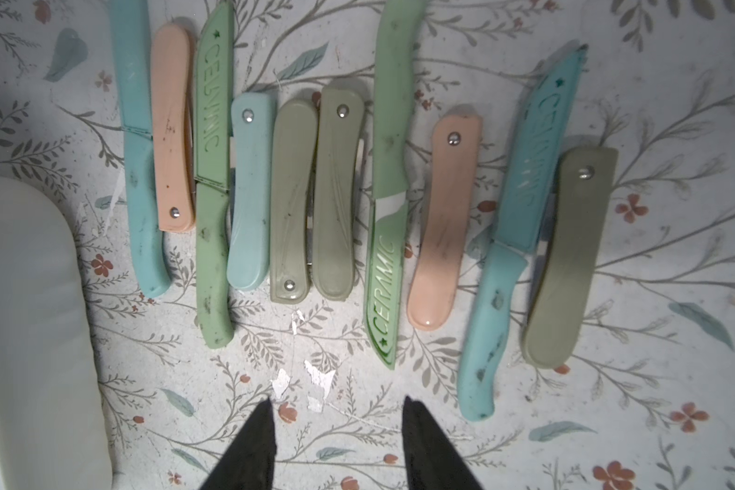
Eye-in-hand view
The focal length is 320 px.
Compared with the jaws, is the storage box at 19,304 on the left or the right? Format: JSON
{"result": "left"}
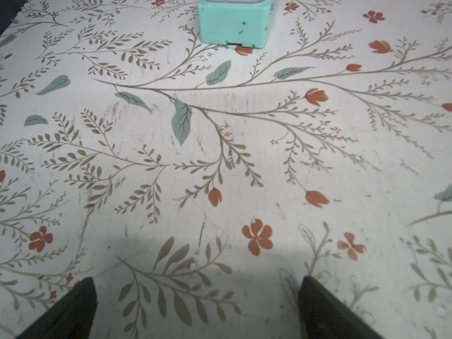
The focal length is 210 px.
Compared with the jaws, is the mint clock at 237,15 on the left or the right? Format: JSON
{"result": "right"}
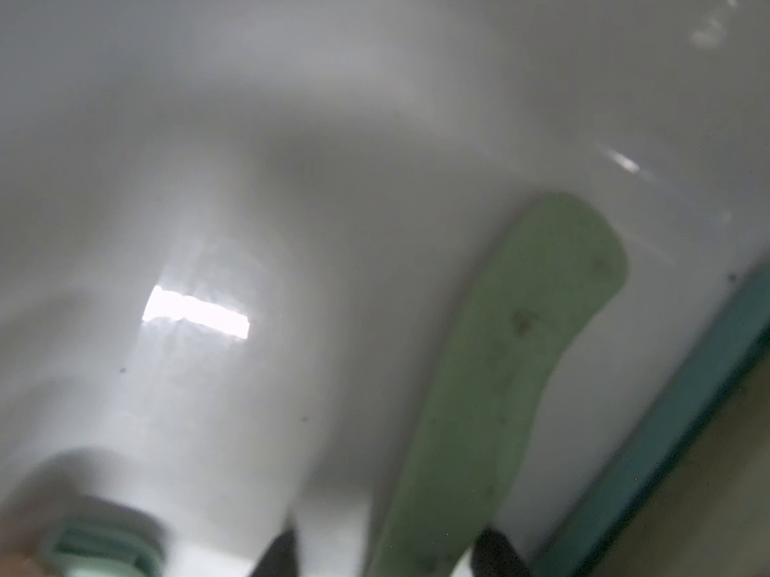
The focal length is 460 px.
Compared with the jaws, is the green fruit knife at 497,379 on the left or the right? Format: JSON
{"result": "right"}
